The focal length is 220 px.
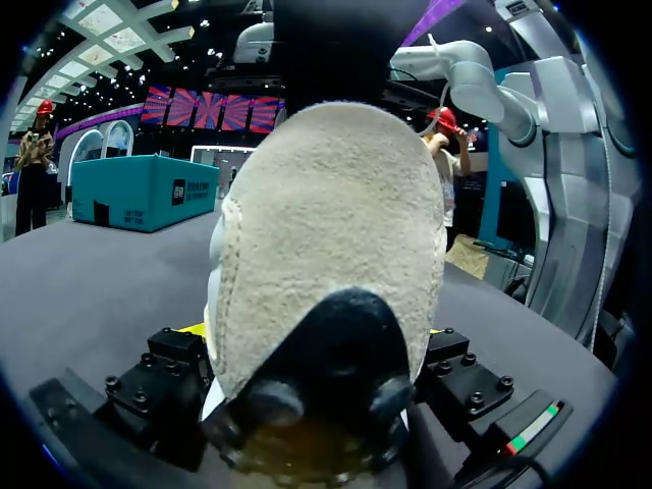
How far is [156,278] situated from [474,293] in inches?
15.91

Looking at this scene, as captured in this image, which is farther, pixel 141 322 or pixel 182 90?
pixel 182 90

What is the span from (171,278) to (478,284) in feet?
1.450

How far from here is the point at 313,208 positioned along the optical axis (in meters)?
0.049

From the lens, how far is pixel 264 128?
460.4 centimetres

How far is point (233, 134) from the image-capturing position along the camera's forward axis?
4.398 m

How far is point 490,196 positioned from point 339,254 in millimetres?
2727

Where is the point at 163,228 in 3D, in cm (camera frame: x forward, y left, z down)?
(34.4, 30.5, -3.0)

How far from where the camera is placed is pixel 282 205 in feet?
0.163

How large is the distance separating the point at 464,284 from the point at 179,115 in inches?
237.09

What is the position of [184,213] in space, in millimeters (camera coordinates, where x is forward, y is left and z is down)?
(432, 313, -72)

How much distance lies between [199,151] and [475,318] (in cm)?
552.9

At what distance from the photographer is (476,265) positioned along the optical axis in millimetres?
1589

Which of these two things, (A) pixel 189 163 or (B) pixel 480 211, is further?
(B) pixel 480 211

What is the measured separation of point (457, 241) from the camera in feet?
6.330

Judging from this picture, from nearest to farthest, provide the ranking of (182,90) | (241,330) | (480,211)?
(241,330)
(480,211)
(182,90)

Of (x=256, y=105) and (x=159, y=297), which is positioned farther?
(x=256, y=105)

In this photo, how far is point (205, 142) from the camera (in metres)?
4.224

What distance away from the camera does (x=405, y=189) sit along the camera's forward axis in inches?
2.00

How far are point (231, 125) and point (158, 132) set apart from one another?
199.8 centimetres

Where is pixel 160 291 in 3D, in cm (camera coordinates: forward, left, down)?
(15.1, 14.1, 4.3)

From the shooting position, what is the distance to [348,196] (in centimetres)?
5.0

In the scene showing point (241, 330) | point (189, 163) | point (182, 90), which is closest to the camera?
point (241, 330)
